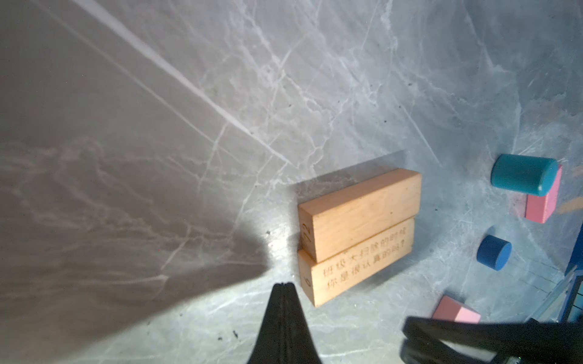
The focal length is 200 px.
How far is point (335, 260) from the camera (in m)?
0.104
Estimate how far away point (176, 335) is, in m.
0.093
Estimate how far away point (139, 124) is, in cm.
7.0
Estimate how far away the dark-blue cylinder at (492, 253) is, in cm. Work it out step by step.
True size ≈ 2.9 cm
Opposite edges: (487, 266), (500, 238)
Apparent size = sqrt((500 - 487)^2 + (266 - 238)^2) = 31 px
Distance from the camera = focal length * true size / apparent size = 200 * 2.9 / 31 = 18.7 cm
